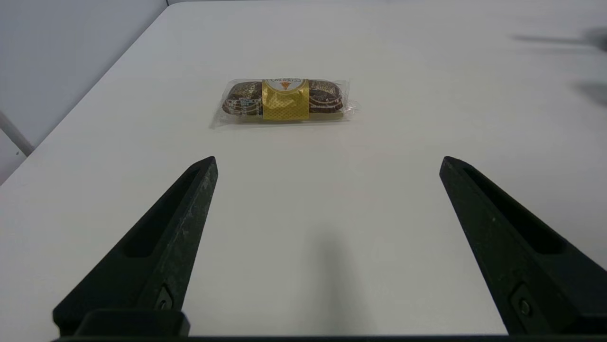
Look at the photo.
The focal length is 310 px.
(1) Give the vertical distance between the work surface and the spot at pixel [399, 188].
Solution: 0.0 inches
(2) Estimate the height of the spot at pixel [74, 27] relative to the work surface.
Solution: 2.2 inches
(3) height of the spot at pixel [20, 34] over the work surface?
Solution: 3.0 inches
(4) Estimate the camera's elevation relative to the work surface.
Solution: 6.9 inches
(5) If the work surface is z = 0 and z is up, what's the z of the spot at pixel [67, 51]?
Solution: 1.7 inches
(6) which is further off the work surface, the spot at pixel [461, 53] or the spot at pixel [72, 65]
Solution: The spot at pixel [72, 65]
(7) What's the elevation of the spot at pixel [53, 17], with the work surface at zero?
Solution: 2.9 inches
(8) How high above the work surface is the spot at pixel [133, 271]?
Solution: 4.3 inches
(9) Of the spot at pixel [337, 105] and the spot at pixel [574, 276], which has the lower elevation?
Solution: The spot at pixel [337, 105]
